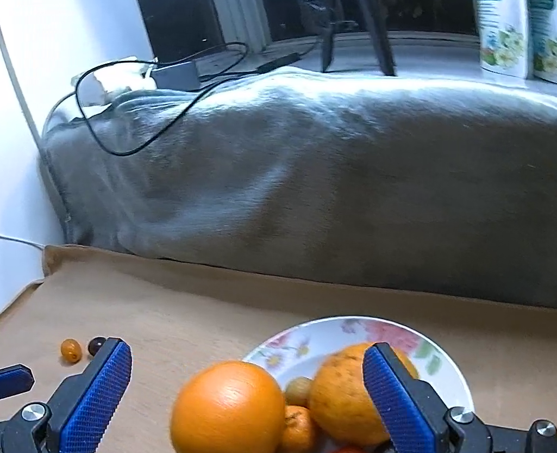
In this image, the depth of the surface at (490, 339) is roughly 22.8 cm.
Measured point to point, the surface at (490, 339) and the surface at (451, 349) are 3.8 cm apart.
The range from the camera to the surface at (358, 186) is 23.9 cm.
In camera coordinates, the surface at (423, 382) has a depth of 8.7 cm.
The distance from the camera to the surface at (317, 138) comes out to 23.3 cm.
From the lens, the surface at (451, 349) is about 23.4 cm away.
